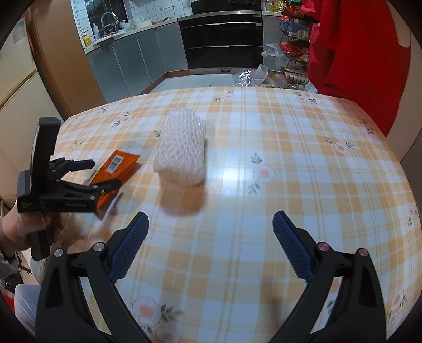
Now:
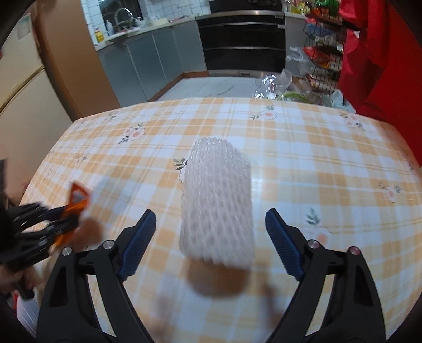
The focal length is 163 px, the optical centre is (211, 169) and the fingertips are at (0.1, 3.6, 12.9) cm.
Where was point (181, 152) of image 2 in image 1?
[159, 126]
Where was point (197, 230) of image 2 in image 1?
[164, 153]
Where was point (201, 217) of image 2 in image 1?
[167, 147]
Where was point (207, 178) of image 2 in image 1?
[173, 127]
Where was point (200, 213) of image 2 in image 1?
[167, 145]
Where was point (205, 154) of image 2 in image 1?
[173, 115]
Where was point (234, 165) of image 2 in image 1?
[192, 122]
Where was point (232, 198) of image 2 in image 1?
[188, 139]
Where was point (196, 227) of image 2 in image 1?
[163, 152]
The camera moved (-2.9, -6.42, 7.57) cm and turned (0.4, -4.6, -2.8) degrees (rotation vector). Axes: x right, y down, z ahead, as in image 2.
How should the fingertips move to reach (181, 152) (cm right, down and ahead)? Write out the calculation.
In image 1: (159, 126)
Lens distortion: too large to triangulate
Depth ~ 24.4 cm
Right of the camera = (x - centre x) * depth / focal length = (181 - 211) * 24.4 / 163 = -4.5 cm
Down from the camera = (y - centre y) * depth / focal length = (152 - 169) * 24.4 / 163 = -2.5 cm
From the fingertips = (right, down, depth) - fingertips = (-4.5, -2.5, 24.4) - (0.1, 3.6, 12.9) = (-4.6, -6.1, 11.5) cm
Between the fingers? no
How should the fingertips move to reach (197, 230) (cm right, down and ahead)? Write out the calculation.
In image 1: (164, 153)
Lens distortion: small
Without the rotation = (164, 153) rotated by (-0.4, 4.6, 2.8) degrees = (179, 153)
Parallax in y = 153 - 230 = -77 px
Pixels from centre = 153 - 169 = -16 px
Depth = (focal length * move down - pixels from centre * move ahead) / parallax = (163 * (-6.42) - (-16) * 7.57) / (-77) = (-1046.46 - (-121.12)) / (-77) = -925.34 / (-77) = 12.0 cm
Right of the camera ~ -1.1 cm
Down from the camera ~ 4.8 cm
From the fingertips = (right, down, depth) - fingertips = (-1.1, 4.8, 12.0) - (0.1, 3.6, 12.9) = (-1.2, 1.2, -0.9) cm
Between the fingers? yes
